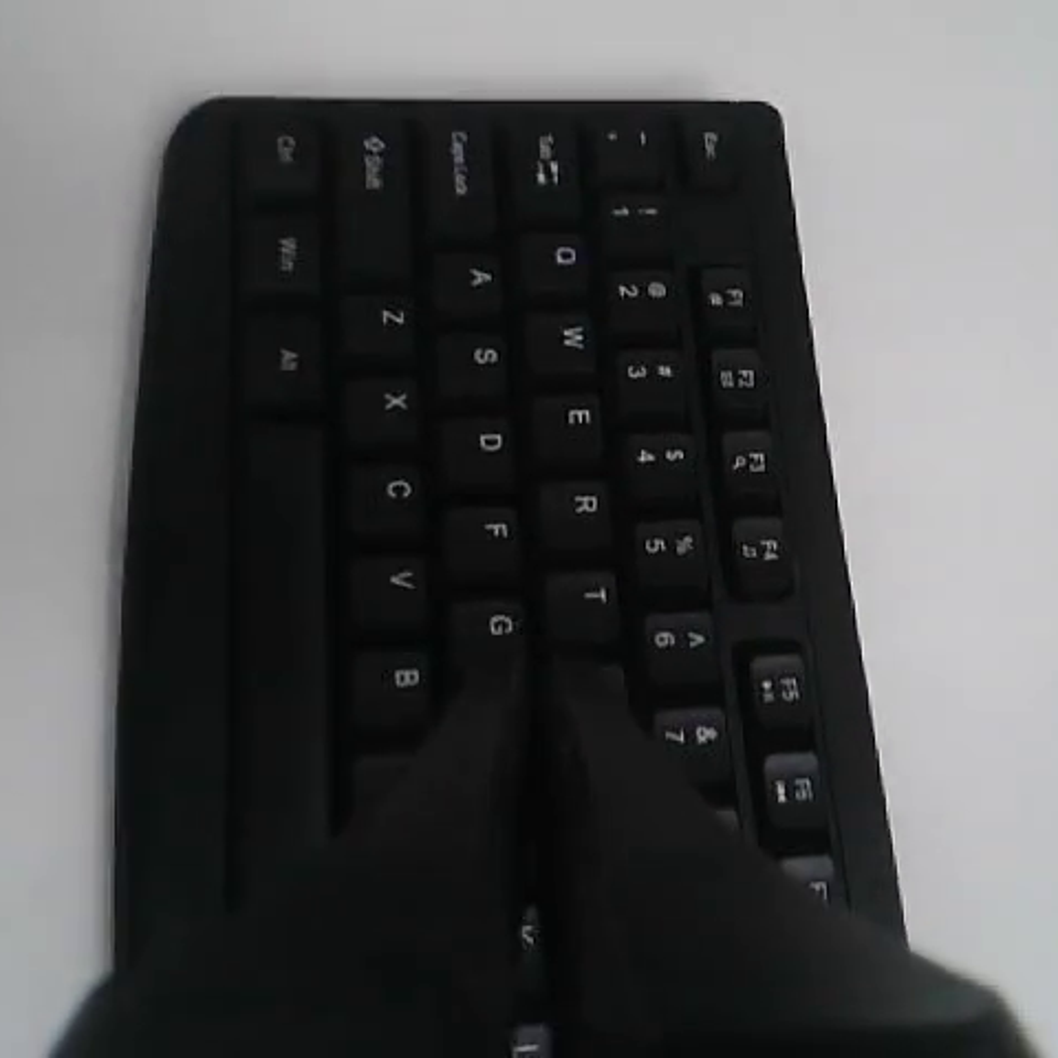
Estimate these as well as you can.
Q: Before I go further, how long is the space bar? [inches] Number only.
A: 3.3
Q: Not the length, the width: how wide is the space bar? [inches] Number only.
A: 0.7
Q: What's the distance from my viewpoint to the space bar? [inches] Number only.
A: 7.9
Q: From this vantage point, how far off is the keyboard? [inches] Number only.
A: 8.9
